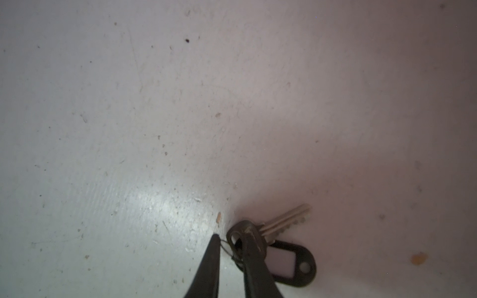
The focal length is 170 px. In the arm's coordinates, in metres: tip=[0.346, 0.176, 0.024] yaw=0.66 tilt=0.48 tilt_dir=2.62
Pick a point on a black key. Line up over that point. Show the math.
Black key: at (283, 219)
Spot straight below the gripper: (230, 232)
Offset right in the image ≈ 0.032 m
Offset up in the image ≈ 0.010 m
Image right, in the arm's axes = (cos(yaw), sin(yaw)) = (cos(0.66), sin(0.66)) = (0.790, 0.613)
Image up, in the arm's axes = (-sin(yaw), cos(yaw)) = (-0.613, 0.790)
Move = offset right × image right + offset up × image up = 0.032 × (0.790, 0.613) + 0.010 × (-0.613, 0.790) = (0.019, 0.028) m
Goal = tip + move = (0.346, 0.176) + (0.019, 0.028) = (0.365, 0.204) m
Distance to move = √(0.019² + 0.028²) = 0.034 m
Lined up before moving (within 0.02 m)? 0.034 ≥ 0.02, so no
